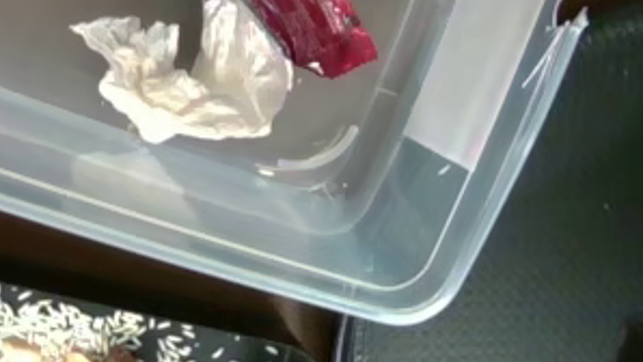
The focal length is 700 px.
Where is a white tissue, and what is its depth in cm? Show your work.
Position in the image: (214, 104)
Opposite edges: (103, 93), (284, 56)
Size in the image = √((284 - 103)² + (93 - 56)²) = 185 px
Actual size ≈ 7.4 cm
Depth = focal length · actual size / size in the image = 700 · 7.4 / 185 = 28.0 cm
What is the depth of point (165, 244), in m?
0.241
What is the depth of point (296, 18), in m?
0.262
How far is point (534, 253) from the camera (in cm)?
33.6
